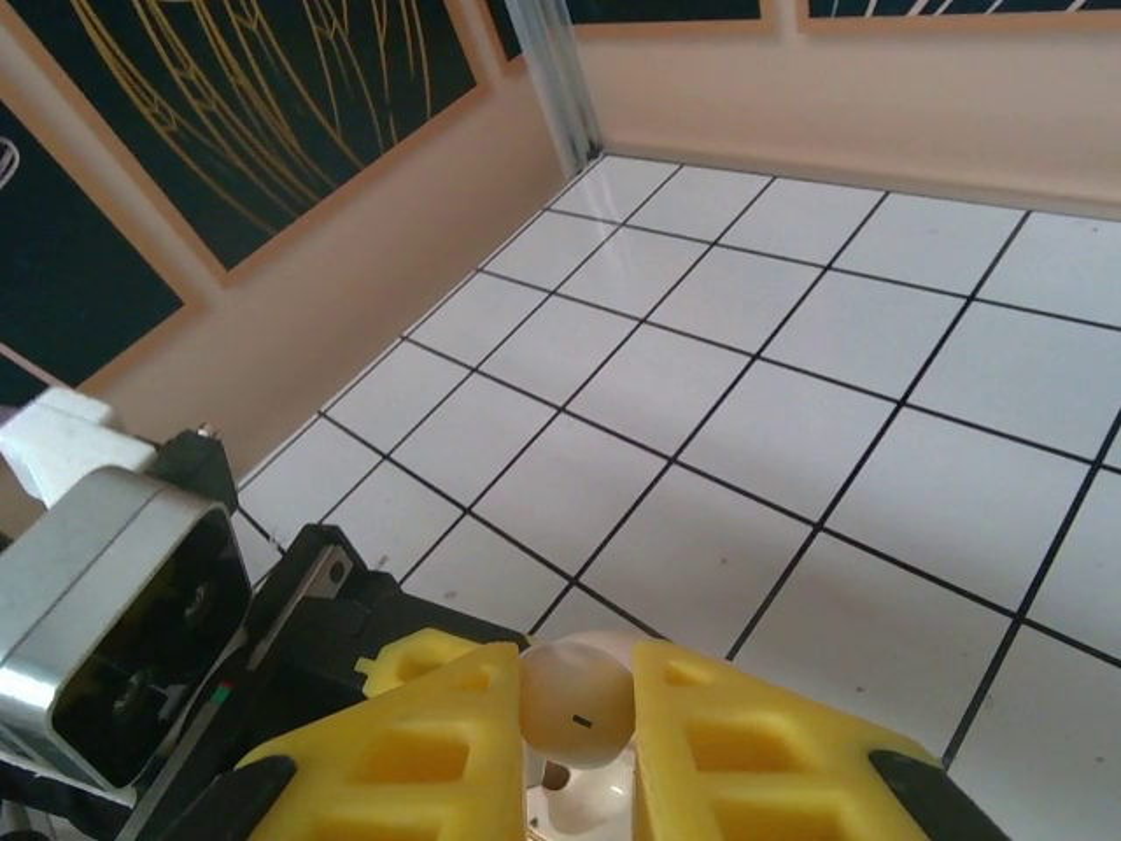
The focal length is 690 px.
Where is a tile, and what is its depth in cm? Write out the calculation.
Location: (694, 561)
Endpoints: (633, 515), (765, 599)
Size in the image = √((765 - 633)² + (599 - 515)²) = 156 px
Physical size ≈ 9.2 cm
Distance from the camera = focal length × physical size / size in the image = 690 × 9.2 / 156 = 40.7 cm
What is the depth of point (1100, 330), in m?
0.40
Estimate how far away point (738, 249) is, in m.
0.56
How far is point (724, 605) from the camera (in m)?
0.37
